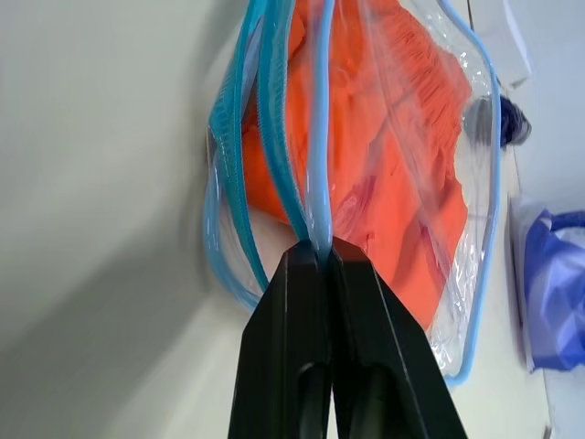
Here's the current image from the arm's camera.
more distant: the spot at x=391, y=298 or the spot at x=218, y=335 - the spot at x=218, y=335
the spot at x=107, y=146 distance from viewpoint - 0.097 m
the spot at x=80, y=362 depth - 0.086 m
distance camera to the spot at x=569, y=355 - 0.374 m
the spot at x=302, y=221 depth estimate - 0.089 m
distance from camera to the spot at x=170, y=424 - 0.098 m
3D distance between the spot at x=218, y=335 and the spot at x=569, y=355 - 0.421 m
